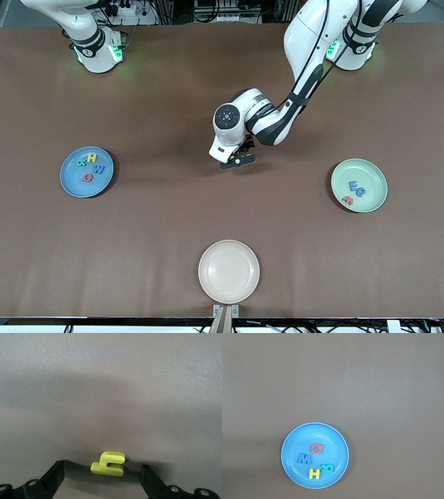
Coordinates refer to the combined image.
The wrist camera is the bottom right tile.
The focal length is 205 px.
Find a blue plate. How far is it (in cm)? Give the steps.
Location: (290, 466)
Edge pixels: (281, 456), (349, 456)
Size in pixels = 349 - 281 = 68 px
Actual size ~ 19.8 cm
Depth = focal length * actual size / size in pixels = 205 * 19.8 / 68 = 59.7 cm
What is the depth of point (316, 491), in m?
0.63
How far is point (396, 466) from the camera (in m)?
0.62
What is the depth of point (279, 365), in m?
0.58
